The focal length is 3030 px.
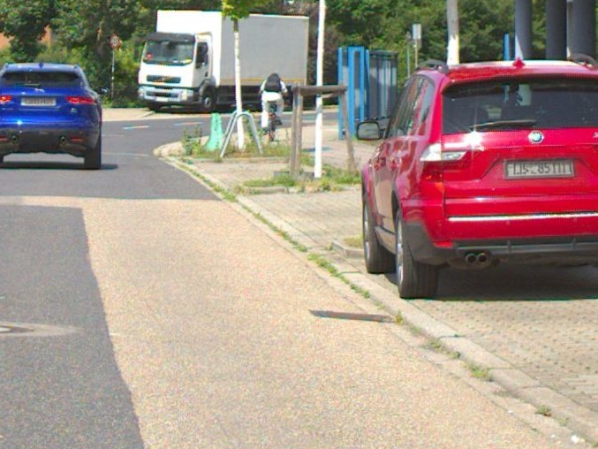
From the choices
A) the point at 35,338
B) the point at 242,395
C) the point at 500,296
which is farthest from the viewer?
the point at 500,296

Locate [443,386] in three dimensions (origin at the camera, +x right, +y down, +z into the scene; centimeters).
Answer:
(77, 86, 1627)

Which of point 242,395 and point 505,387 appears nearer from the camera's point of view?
point 242,395

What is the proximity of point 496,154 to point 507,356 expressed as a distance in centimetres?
377

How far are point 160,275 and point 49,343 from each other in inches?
254

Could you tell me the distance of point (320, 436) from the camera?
1348 cm

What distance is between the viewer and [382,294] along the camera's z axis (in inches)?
907

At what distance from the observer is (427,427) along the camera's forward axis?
14070 mm

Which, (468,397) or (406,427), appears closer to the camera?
(406,427)

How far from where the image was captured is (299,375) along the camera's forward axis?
16.4 meters

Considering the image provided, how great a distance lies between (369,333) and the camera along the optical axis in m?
19.5

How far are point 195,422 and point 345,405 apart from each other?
4.04 feet

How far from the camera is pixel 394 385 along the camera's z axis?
16052 mm

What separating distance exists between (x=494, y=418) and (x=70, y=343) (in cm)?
388

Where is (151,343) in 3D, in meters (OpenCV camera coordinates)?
(-0.88, 0.70, 18.02)

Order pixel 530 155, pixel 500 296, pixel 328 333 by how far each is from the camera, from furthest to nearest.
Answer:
pixel 500 296
pixel 530 155
pixel 328 333

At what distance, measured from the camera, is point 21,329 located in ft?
61.2

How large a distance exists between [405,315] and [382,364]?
3.98 meters

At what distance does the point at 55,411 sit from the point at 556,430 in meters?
2.35

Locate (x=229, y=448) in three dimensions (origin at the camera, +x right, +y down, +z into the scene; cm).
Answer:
(-30, 94, 1292)

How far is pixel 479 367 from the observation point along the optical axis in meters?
17.5

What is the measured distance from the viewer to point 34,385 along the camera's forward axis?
15.3 metres

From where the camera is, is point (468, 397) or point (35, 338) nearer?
point (468, 397)
